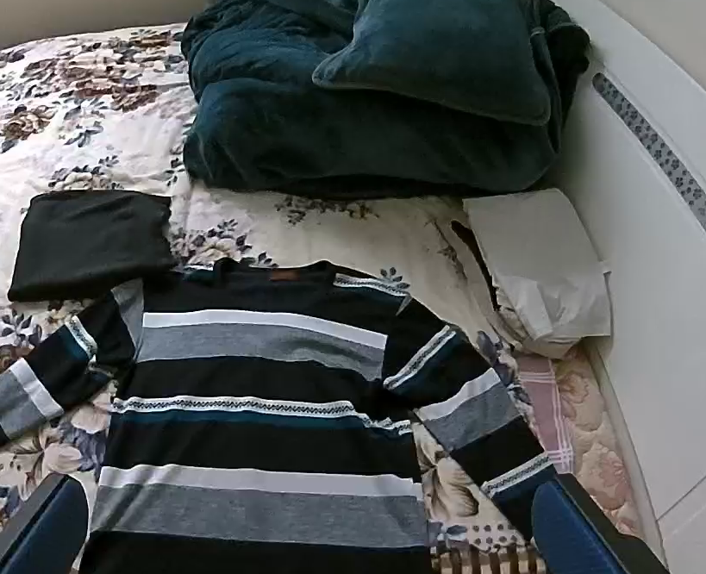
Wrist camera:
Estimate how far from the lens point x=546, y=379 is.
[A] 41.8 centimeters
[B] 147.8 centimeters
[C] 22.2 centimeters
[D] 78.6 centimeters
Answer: [D]
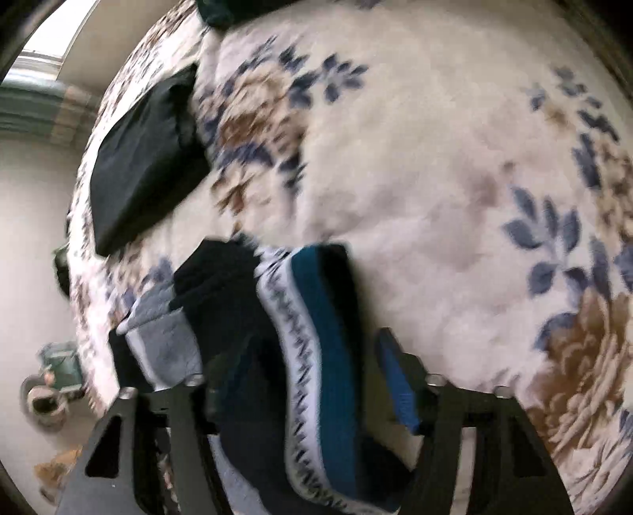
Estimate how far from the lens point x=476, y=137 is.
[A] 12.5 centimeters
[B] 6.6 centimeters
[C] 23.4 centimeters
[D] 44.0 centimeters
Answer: [A]
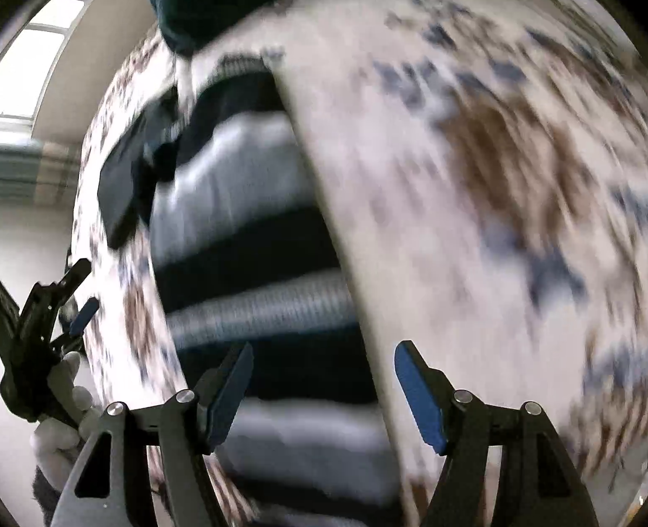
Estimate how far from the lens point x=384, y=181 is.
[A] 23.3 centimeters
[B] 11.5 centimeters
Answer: [A]
